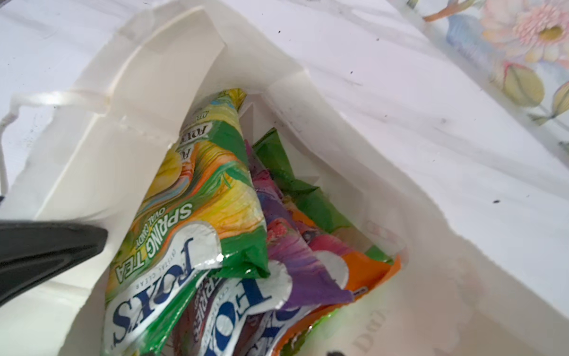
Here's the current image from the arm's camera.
In this picture, how far from the camera is point [448, 66]?
roughly 49.0 centimetres
Looking at this photo, is point [499, 27] farther from the camera than point [55, 21]?
yep
What's the z-distance of point [406, 32] from the camera?
roughly 49.1 centimetres
Estimate the distance that separates point [406, 32] and point [265, 326].
roughly 45.8 centimetres
At what distance from the camera does point [270, 272] appear?
roughly 14.5 centimetres
please estimate depth for point [265, 326]
roughly 16.3 centimetres
